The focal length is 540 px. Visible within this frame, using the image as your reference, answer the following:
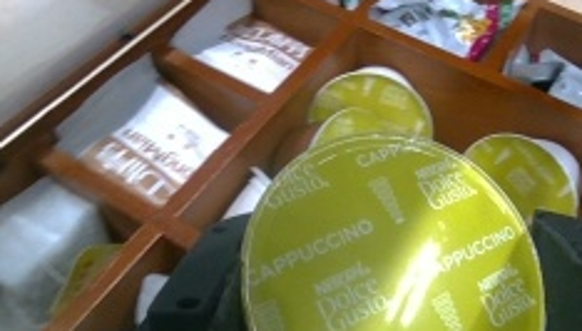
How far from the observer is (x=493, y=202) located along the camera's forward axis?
0.081 m

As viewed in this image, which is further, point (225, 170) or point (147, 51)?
point (147, 51)

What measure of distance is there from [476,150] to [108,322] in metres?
0.151

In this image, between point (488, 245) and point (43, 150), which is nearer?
point (488, 245)

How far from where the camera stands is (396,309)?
73 mm

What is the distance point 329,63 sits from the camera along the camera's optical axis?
237 millimetres

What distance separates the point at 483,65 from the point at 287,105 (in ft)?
0.284

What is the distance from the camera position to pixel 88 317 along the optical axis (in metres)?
0.162

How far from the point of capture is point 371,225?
0.256 ft

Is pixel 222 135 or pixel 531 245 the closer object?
pixel 531 245

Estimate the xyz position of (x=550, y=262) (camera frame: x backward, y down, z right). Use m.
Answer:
(-0.080, 0.015, 0.041)

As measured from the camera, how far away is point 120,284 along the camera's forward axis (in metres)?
0.169

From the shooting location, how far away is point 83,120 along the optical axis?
0.701ft

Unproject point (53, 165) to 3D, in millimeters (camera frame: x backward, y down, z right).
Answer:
(-199, 1, -83)

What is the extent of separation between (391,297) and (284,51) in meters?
0.195

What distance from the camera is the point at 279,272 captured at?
0.248ft

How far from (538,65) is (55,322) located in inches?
8.01
